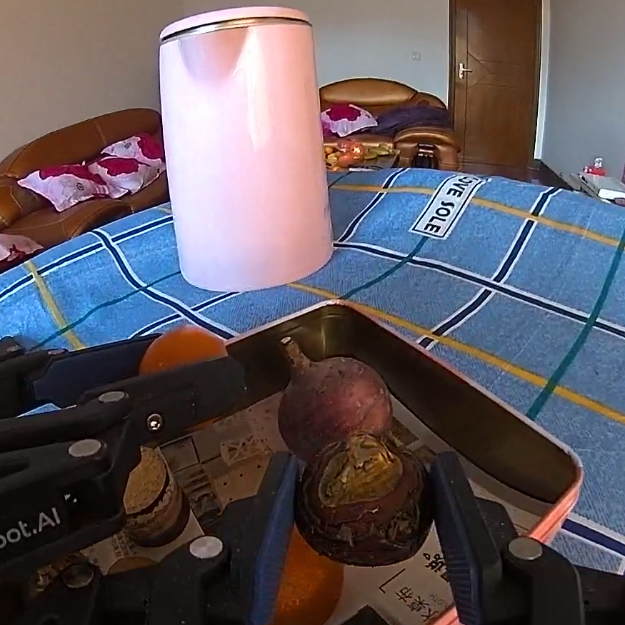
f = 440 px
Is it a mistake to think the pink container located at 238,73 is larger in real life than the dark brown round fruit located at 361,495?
no
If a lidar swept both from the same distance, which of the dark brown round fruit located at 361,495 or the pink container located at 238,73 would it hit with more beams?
the pink container
